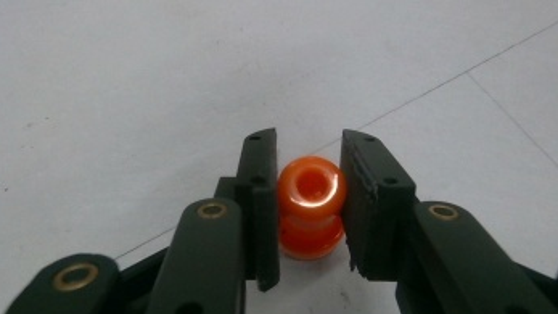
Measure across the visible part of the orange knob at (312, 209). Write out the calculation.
Actual span ≈ 3.1 cm
Opposite edges: (312, 157), (312, 258)
Span in the image = 258 - 157 = 101 px
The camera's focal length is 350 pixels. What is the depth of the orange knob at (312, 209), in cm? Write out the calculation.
Depth = focal length × actual span / span in the image = 350 × 3.1 / 101 = 10.7 cm
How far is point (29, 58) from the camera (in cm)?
14.9
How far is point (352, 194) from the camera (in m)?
0.097
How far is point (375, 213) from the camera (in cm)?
8.3
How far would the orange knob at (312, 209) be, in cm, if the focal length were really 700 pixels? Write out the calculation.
Depth = focal length × actual span / span in the image = 700 × 3.1 / 101 = 21.5 cm
